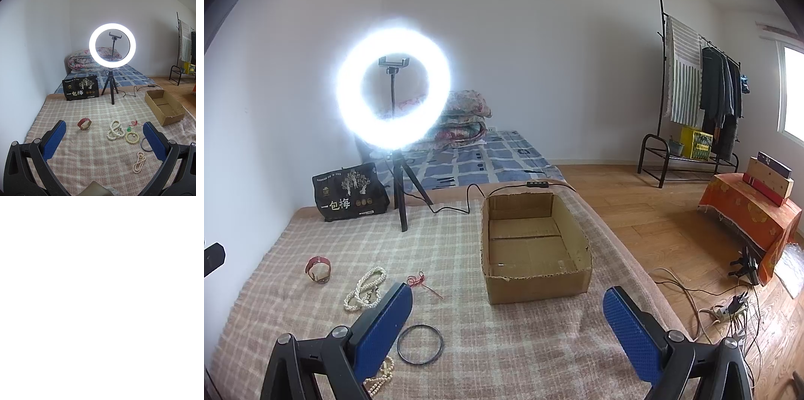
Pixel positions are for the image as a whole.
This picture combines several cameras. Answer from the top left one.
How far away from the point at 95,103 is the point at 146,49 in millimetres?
1743

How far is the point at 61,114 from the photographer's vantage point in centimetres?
50.4

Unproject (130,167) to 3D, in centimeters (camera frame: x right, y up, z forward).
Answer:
(10.4, -24.0, 23.5)

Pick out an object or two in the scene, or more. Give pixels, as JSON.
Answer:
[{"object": "white pearl bead necklace", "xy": [115, 131]}]

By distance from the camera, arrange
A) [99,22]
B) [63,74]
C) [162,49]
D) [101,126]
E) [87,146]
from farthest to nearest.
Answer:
1. [162,49]
2. [99,22]
3. [63,74]
4. [101,126]
5. [87,146]

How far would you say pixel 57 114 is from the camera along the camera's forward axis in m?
0.507

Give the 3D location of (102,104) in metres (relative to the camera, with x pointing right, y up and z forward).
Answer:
(0.026, -0.042, 0.562)

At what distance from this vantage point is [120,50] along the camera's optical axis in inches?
61.91

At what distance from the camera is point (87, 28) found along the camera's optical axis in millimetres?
1306

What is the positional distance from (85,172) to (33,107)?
1.533 feet

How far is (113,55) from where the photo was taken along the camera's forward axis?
1123mm

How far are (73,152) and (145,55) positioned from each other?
6.677 ft

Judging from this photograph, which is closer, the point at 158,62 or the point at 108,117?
the point at 108,117

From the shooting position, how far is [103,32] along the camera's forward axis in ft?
1.285

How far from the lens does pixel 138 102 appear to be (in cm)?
54.8

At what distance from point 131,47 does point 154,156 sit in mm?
536

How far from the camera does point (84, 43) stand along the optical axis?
4.781 ft

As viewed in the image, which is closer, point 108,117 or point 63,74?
point 108,117
